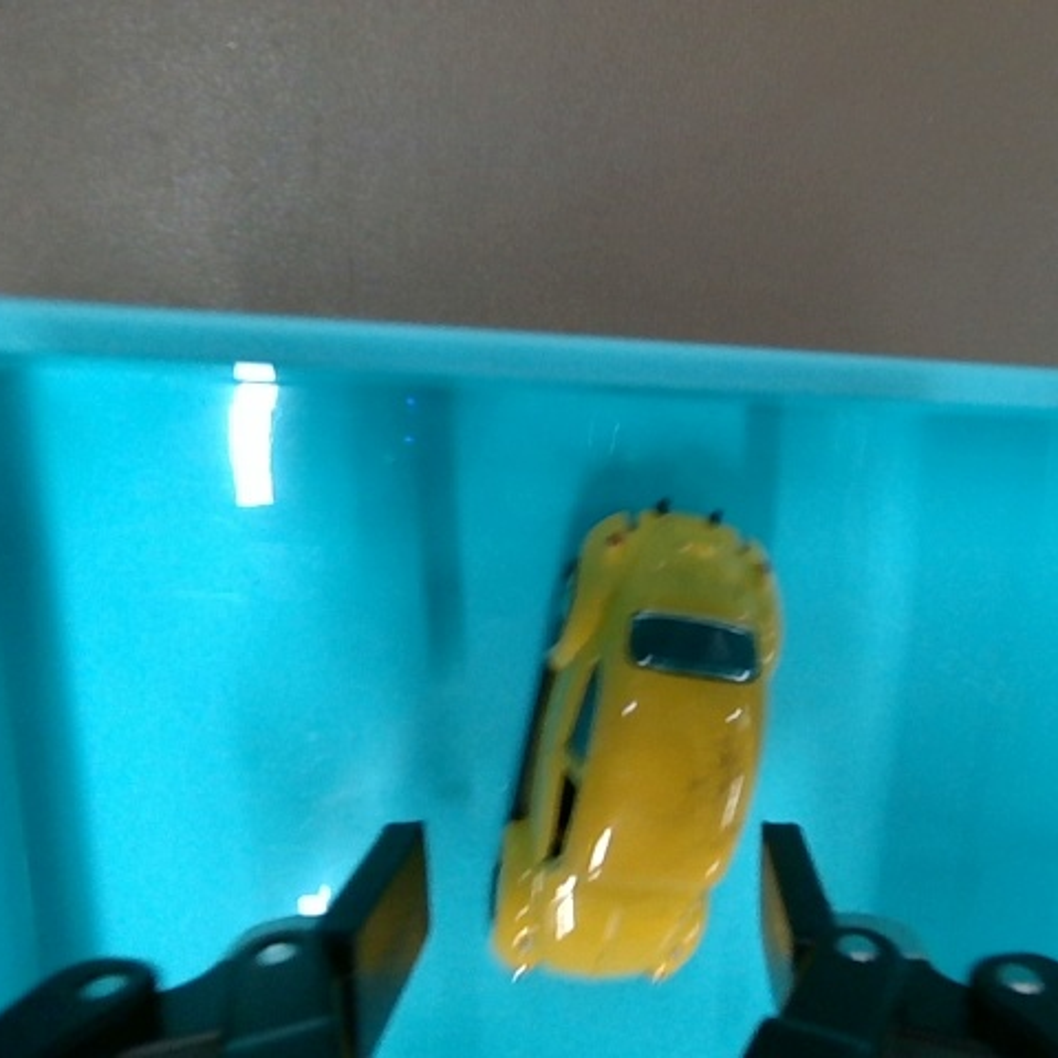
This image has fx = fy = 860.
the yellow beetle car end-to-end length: 0.094 m
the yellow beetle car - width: 0.043 m
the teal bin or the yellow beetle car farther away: the teal bin
